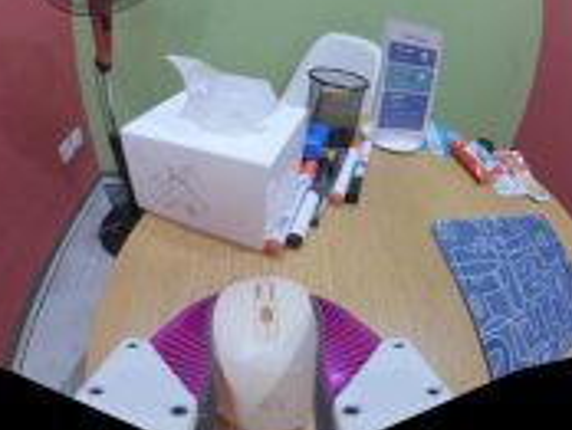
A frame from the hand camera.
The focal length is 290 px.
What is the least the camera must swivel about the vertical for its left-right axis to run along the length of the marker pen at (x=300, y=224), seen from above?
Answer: around 71°
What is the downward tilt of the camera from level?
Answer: around 43°
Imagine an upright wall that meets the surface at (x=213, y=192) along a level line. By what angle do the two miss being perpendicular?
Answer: around 89°
